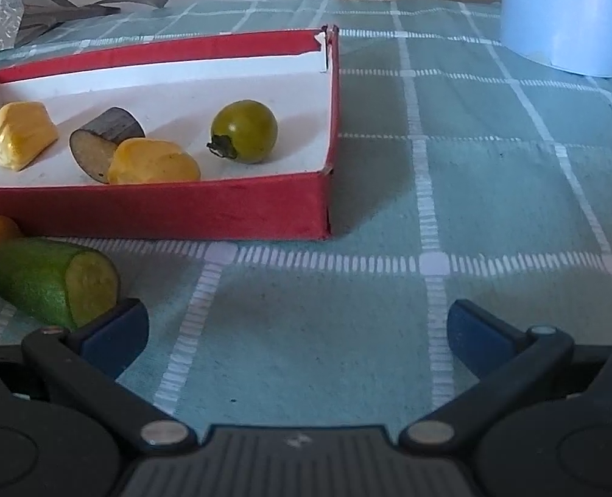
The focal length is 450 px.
Operator: What is the depth value of pixel column 374, row 402?
(1) 17 mm (2) 35 mm (3) 143 mm (4) 71 mm
Robot: 3
Operator: please estimate depth for pixel column 280, row 286
(1) 353 mm (2) 182 mm (3) 94 mm
Robot: 2
Operator: Using depth, how far is pixel column 265, row 92 from pixel column 380, row 204?
(1) 141 mm (2) 75 mm
Robot: 1
Operator: Quick one: depth of pixel column 380, row 204?
(1) 406 mm (2) 219 mm
Robot: 2
Operator: If you measured from the camera, how much farther would pixel column 103, row 222 be than pixel column 260, row 357?
(1) 17 mm (2) 70 mm (3) 35 mm (4) 9 mm
Robot: 3
Operator: What depth would a depth sensor at the camera report for pixel column 492, row 47?
(1) 391 mm (2) 627 mm
Robot: 1
